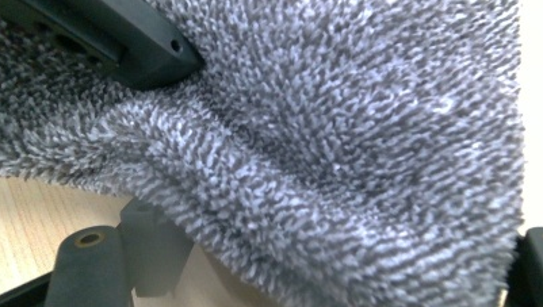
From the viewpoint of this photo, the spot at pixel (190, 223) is 7.7 cm away.
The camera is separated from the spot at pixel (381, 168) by 7.1 cm.
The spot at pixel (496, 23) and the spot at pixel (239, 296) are 10.1 cm apart.
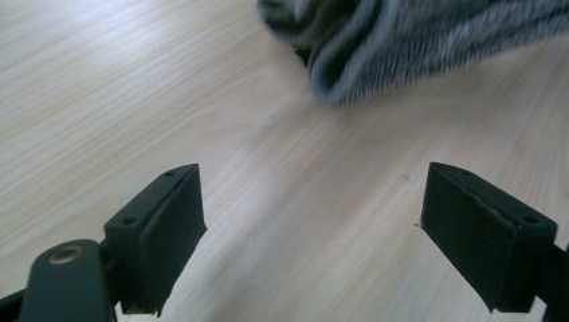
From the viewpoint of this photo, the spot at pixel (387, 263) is 14.6 cm away.
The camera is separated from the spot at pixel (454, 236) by 7.4 cm.
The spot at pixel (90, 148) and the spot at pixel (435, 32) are 18.0 cm apart.
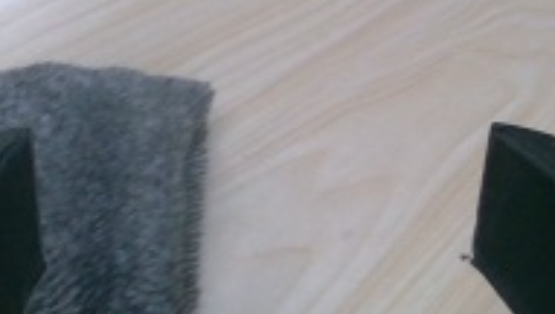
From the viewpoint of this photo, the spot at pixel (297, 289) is 19.1 cm away.
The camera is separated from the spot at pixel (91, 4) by 23.4 cm.
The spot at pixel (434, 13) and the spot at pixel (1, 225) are 22.7 cm apart.
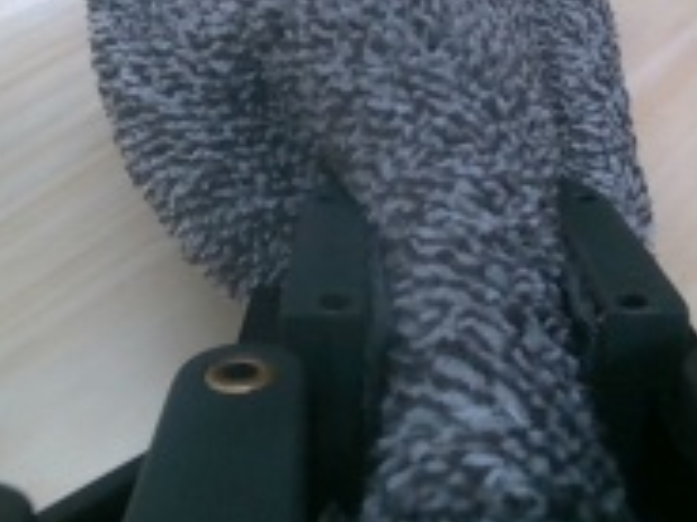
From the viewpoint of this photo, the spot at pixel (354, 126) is 9.5 cm away.
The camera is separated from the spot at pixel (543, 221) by 9.1 cm.
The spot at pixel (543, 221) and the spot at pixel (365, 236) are 2.0 cm apart.
